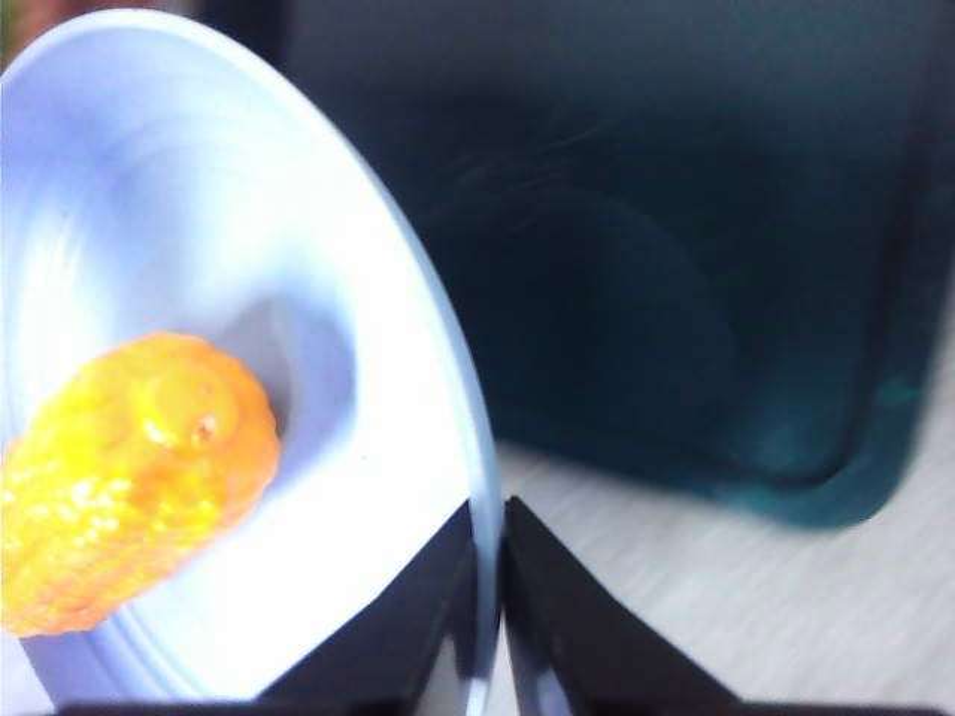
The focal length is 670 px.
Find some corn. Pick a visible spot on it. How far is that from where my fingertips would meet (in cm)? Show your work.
Where the fingertips would meet: pixel (494, 517), depth ≈ 12.3 cm
Corn: pixel (129, 479), depth ≈ 13.1 cm
Ahead = object depth − fingertip depth = 13.1 − 12.3 = 0.8 cm
Right of the fingertips ≈ -7.1 cm
Down from the fingertips ≈ -0.6 cm
Straight-line distance = √(ahead² + right² + down²) = √(0.8² + (-7.1)² + (-0.6)²) = 7.2 cm
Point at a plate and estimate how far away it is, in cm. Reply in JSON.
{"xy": [342, 299], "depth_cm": 14.7}
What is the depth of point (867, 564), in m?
0.17
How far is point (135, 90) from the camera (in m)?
0.15
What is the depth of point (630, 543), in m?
0.19
